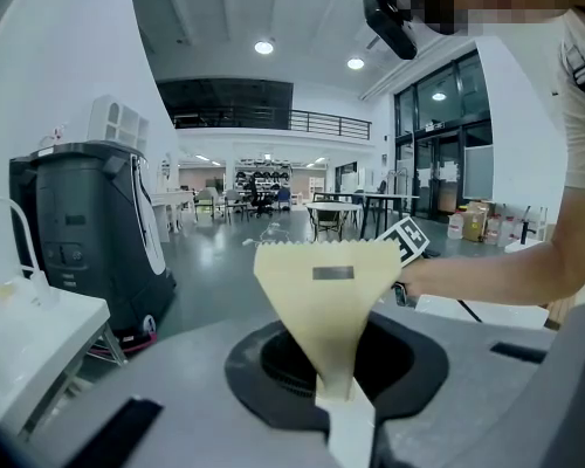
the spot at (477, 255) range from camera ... 1664 millimeters.
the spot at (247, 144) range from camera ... 5773 millimeters.
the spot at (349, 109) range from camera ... 5649 millimeters.
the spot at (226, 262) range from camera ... 2050 millimeters.
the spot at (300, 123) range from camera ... 5729 millimeters.
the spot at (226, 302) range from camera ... 1332 millimeters.
